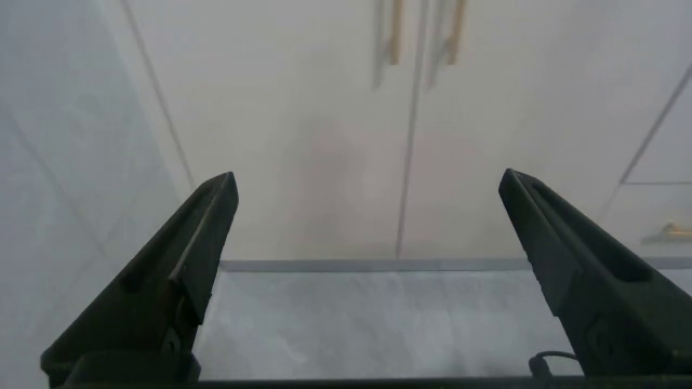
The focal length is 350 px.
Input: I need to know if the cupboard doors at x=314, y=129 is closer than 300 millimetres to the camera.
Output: no
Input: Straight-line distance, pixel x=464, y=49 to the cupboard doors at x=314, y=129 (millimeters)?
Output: 256
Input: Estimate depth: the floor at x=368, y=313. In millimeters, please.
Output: 825
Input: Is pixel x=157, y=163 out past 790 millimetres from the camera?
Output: no
